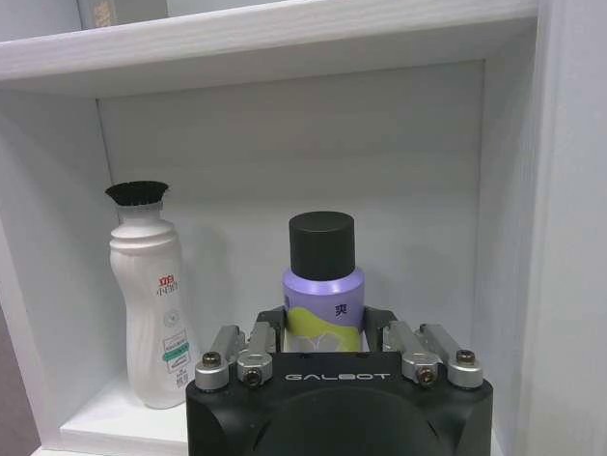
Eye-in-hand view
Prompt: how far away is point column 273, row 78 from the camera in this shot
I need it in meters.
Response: 0.244

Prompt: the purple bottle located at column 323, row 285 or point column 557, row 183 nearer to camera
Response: point column 557, row 183

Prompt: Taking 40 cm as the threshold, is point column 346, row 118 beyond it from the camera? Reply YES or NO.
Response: NO

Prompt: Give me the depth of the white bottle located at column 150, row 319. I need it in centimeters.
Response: 23.2

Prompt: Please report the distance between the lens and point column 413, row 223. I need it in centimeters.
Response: 25.5

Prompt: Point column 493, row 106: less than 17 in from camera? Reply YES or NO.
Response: YES

